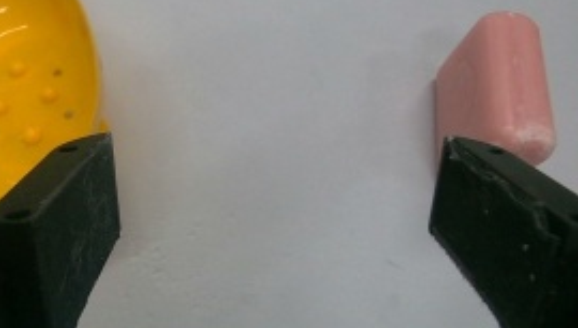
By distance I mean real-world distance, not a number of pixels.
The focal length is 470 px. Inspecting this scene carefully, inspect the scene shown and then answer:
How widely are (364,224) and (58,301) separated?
0.544 ft

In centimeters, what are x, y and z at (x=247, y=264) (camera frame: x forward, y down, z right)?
(20.3, 4.4, -1.9)

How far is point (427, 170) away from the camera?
0.244m

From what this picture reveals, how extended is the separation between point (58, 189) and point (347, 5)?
246 mm

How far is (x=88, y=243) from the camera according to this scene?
8.8 cm

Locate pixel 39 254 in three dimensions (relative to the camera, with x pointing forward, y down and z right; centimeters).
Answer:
(6.9, 1.4, -3.9)

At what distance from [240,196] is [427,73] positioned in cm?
13.3

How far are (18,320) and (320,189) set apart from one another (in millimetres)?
167

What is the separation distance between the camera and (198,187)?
21.5 cm

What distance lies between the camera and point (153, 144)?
0.724ft

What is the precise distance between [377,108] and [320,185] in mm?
59

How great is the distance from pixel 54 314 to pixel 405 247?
0.576ft

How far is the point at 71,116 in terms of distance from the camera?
0.194 meters

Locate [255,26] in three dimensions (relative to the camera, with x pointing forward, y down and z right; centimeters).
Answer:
(26.7, -7.8, -2.0)

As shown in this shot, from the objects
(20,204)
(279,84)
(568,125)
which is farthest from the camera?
(568,125)

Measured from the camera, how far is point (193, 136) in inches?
8.93

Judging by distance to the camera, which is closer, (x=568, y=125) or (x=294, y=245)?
(x=294, y=245)

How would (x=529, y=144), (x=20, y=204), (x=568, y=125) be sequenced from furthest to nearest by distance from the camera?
(x=568, y=125) > (x=529, y=144) > (x=20, y=204)

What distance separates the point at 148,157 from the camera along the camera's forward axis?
0.712 feet

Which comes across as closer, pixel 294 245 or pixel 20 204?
pixel 20 204

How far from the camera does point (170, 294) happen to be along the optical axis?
190 mm

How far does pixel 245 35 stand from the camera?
26.3 cm
